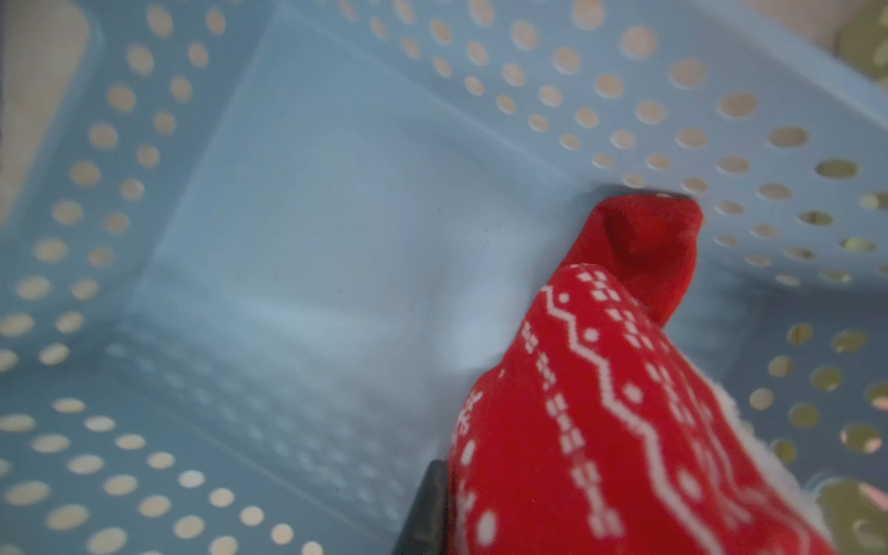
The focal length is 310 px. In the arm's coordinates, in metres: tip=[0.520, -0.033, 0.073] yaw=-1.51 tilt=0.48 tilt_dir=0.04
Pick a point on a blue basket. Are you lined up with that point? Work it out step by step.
Blue basket: pixel (275, 301)
Going straight down, the gripper lands at: (455, 469)
Offset right in the picture ≈ -0.084 m
Offset up in the picture ≈ 0.048 m
Picture right, in the arm's axes = (cos(yaw), sin(yaw)) = (cos(-1.51), sin(-1.51)) = (0.061, -0.998)
Picture up, in the arm's axes = (-sin(yaw), cos(yaw)) = (0.998, 0.061)
Move = offset right · picture right + offset up · picture up = -0.084 · (0.061, -0.998) + 0.048 · (0.998, 0.061) = (0.043, 0.087) m
Goal = tip + move = (0.520, -0.033) + (0.043, 0.087) = (0.563, 0.054) m
Distance to move = √(0.043² + 0.087²) = 0.097 m
Lined up (within 0.02 m)? 0.097 ≥ 0.02, so no
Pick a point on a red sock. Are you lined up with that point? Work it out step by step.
Red sock: pixel (639, 234)
Going straight down, the gripper lands at: (455, 469)
Offset right in the picture ≈ 0.072 m
Offset up in the picture ≈ 0.072 m
Picture right, in the arm's axes = (cos(yaw), sin(yaw)) = (cos(-1.51), sin(-1.51)) = (0.061, -0.998)
Picture up, in the arm's axes = (-sin(yaw), cos(yaw)) = (0.998, 0.061)
Move = offset right · picture right + offset up · picture up = 0.072 · (0.061, -0.998) + 0.072 · (0.998, 0.061) = (0.076, -0.067) m
Goal = tip + move = (0.520, -0.033) + (0.076, -0.067) = (0.596, -0.100) m
Distance to move = √(0.076² + (-0.067)²) = 0.101 m
Lined up (within 0.02 m)? 0.101 ≥ 0.02, so no
